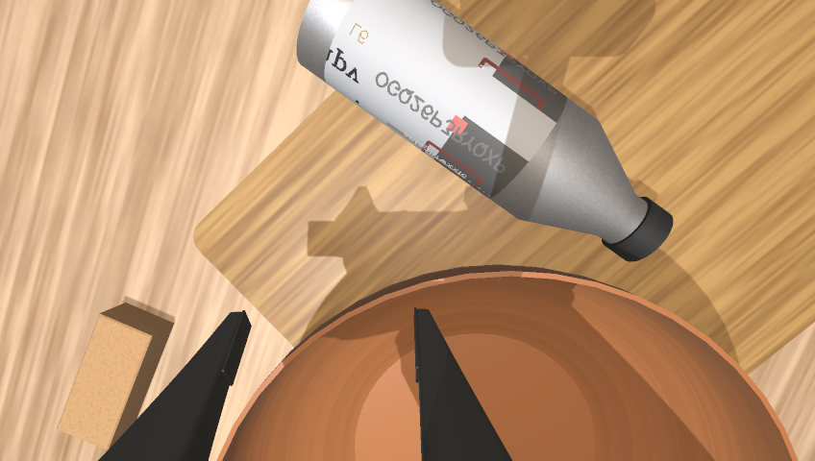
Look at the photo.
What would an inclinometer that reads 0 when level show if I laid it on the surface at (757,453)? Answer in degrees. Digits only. 82
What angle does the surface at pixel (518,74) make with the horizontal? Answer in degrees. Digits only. 41
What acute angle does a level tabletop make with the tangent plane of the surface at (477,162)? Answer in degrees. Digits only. 47
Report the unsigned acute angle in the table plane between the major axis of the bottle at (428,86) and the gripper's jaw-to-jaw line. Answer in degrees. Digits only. 36
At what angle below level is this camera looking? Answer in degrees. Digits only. 83
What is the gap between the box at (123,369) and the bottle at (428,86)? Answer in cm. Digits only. 16.2
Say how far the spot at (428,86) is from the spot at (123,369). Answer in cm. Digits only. 21.6
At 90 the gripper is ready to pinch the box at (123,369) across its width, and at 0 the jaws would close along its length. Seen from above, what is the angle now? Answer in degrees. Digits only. 65
